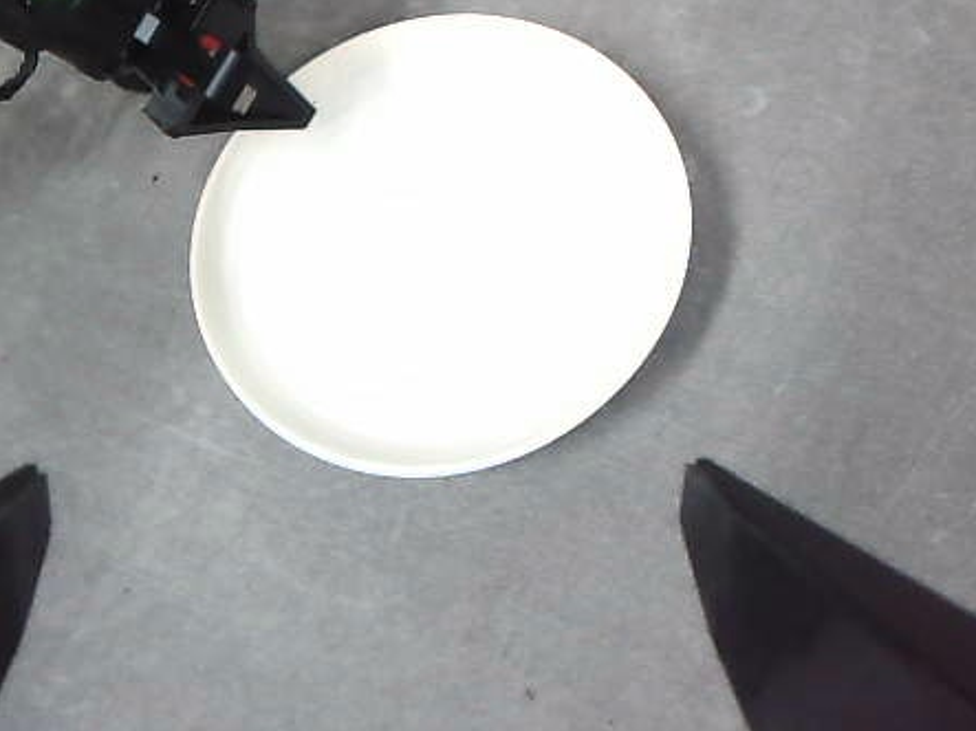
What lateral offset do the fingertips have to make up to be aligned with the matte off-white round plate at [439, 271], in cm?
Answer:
right: 3.1
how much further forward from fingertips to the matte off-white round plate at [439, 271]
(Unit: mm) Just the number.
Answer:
285
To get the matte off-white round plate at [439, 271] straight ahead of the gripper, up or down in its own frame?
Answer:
down
